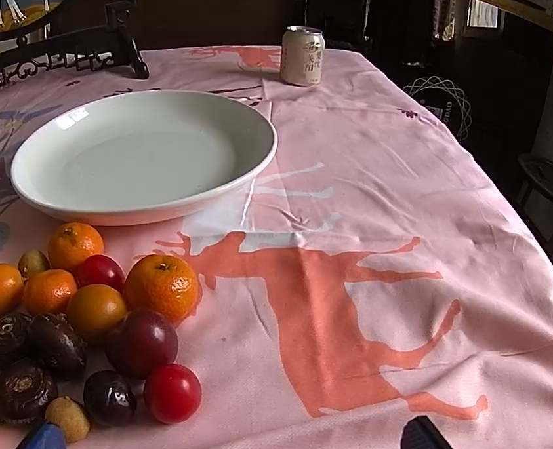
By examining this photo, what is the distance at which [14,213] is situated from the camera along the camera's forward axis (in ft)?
1.053

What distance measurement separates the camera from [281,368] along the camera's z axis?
8.81 inches

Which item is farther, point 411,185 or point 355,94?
point 355,94

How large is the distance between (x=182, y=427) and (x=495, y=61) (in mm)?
1528

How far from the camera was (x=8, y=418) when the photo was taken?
16.2cm

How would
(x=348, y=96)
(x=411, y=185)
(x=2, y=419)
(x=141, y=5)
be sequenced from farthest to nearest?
(x=141, y=5)
(x=348, y=96)
(x=411, y=185)
(x=2, y=419)

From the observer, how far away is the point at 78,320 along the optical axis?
0.682 feet

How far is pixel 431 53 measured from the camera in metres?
1.238

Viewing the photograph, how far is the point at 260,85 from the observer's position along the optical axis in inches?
23.01

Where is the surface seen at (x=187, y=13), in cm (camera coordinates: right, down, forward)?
(-26.3, -70.2, 116.8)

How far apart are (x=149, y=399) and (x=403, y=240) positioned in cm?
23.2

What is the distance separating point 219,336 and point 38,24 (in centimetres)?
61.7

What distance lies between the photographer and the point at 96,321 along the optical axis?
0.210 metres

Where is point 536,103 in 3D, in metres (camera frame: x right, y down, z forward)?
(1.007, -0.520, 1.289)

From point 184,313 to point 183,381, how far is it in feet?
0.186

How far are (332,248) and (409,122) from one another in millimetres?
290

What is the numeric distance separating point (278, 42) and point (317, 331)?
3.962 feet

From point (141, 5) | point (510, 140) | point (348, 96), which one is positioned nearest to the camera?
point (348, 96)

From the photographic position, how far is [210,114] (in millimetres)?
450

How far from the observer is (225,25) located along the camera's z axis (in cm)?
120.1

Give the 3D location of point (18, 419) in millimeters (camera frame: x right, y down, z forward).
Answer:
(-137, 98, 162)

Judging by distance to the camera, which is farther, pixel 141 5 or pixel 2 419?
pixel 141 5

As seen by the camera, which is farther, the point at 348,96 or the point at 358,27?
the point at 358,27
